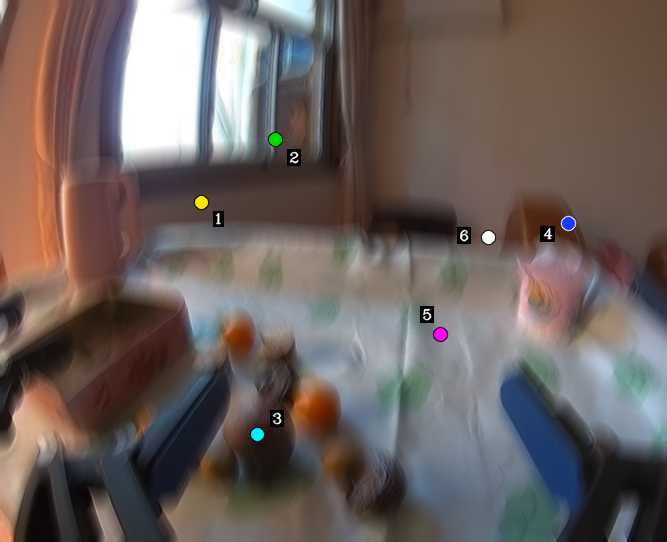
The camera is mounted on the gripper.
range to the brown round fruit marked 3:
0.185 m
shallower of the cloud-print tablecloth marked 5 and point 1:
The cloud-print tablecloth marked 5
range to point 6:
2.333 m
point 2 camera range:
1.953 m
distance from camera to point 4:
1.132 m
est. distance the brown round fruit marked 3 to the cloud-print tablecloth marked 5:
0.257 m
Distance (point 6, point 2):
1.716 m
